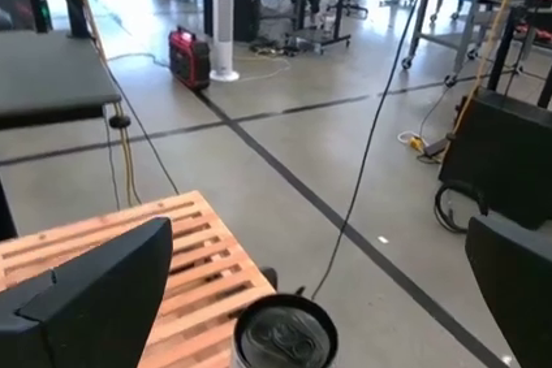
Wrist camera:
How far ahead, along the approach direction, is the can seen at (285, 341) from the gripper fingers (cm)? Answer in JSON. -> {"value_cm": 7.3}
